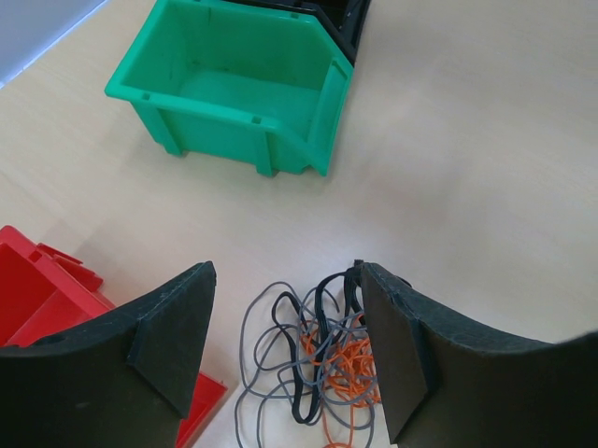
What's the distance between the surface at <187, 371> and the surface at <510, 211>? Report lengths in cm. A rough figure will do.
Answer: 31 cm.
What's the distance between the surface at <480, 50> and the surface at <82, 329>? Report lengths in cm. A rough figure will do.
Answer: 45 cm.
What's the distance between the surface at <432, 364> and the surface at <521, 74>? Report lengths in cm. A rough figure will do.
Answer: 42 cm.
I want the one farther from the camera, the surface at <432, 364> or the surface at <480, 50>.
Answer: The surface at <480, 50>.
